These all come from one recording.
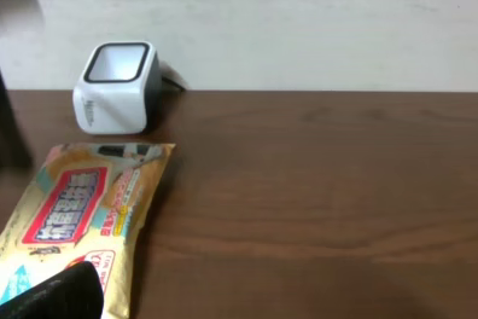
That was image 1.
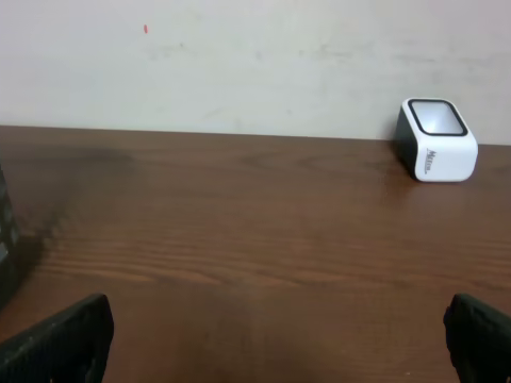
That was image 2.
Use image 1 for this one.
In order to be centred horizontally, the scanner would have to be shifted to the right.
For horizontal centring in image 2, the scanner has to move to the left.
